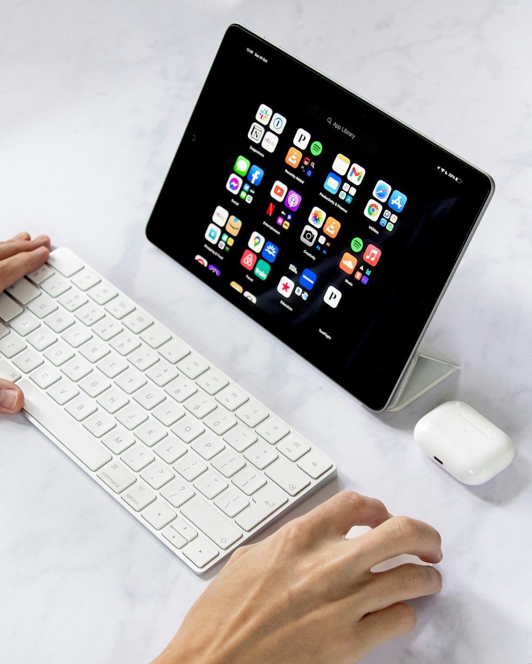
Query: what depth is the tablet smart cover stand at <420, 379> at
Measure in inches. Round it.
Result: roughly 31 inches
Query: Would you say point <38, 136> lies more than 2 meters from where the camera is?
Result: nope
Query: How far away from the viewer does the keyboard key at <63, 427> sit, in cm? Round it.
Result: roughly 77 centimeters
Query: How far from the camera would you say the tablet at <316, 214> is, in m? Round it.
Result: roughly 0.78 meters
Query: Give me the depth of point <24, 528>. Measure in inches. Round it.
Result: roughly 29 inches
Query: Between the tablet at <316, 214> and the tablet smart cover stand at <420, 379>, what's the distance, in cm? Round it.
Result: roughly 13 centimeters
